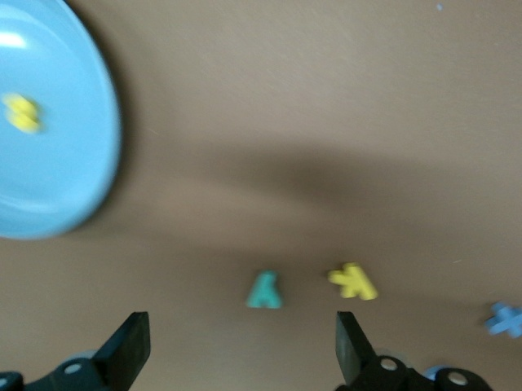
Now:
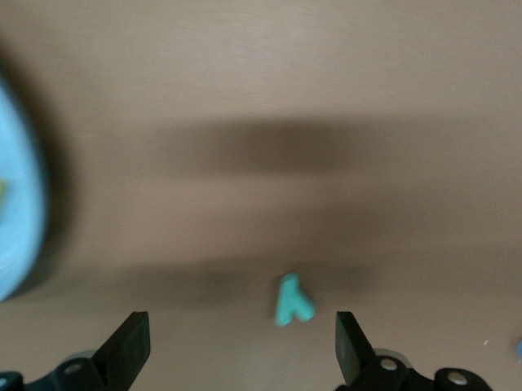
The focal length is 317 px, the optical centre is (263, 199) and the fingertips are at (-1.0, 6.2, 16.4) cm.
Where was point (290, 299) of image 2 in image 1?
[263, 289]
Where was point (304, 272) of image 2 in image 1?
[282, 272]
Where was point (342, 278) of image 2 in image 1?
[309, 283]
